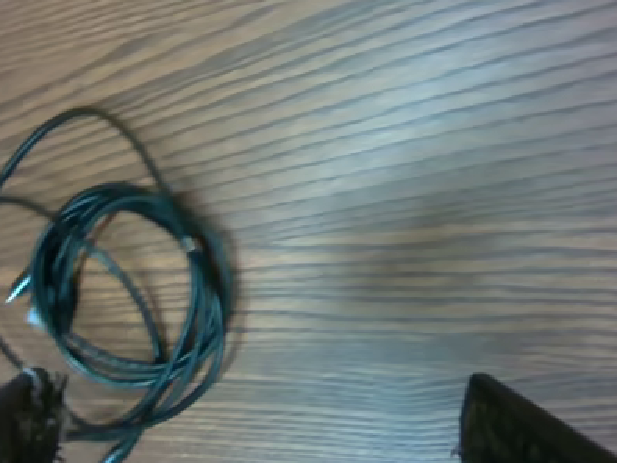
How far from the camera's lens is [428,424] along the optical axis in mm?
257

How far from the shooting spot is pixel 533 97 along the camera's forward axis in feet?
0.758

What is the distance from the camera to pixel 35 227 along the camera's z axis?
29.5cm

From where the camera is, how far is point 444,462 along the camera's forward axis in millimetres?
258

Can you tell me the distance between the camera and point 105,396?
11.67 inches

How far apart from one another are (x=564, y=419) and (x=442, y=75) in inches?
6.60

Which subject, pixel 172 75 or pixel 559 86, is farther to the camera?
pixel 172 75

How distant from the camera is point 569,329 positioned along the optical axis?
0.239 m

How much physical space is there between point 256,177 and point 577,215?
15.0 cm

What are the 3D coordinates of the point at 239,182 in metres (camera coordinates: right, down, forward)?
(-0.036, -0.026, 0.264)

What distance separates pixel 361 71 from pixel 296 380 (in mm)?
161

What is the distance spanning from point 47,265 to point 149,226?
2.65 inches

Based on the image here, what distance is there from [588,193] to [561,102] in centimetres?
4.1

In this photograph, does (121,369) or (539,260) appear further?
(121,369)

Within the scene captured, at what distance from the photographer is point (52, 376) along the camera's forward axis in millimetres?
303

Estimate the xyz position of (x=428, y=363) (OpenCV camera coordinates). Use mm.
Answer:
(58, 64, 254)

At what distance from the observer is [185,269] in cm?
27.6

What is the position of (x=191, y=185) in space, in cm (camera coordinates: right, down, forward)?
(-6.4, -2.5, 27.0)

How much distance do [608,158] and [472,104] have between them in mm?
62

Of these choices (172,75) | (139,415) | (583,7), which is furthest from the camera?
(139,415)

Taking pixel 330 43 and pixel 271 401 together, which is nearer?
pixel 330 43

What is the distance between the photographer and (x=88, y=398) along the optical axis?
0.299 metres

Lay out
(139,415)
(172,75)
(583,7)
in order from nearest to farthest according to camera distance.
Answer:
(583,7)
(172,75)
(139,415)
